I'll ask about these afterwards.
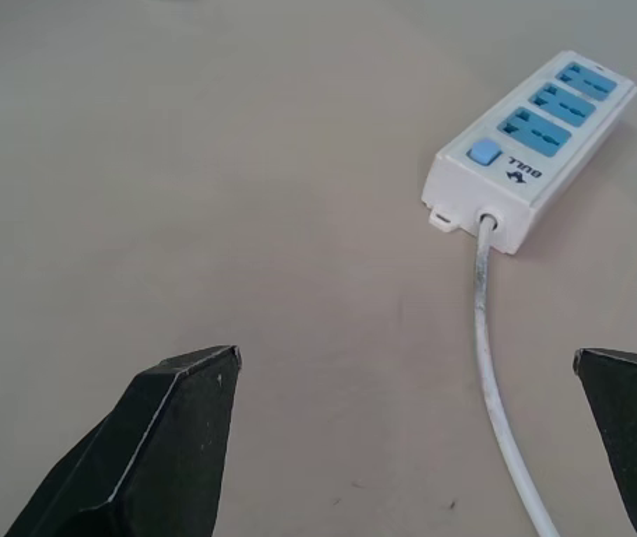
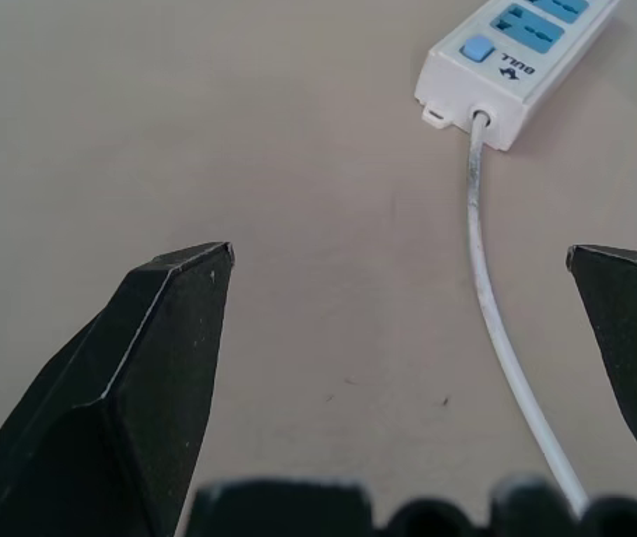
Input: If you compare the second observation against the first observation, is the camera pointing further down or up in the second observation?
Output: down
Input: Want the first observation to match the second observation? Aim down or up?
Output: down
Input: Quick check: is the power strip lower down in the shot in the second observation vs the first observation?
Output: no
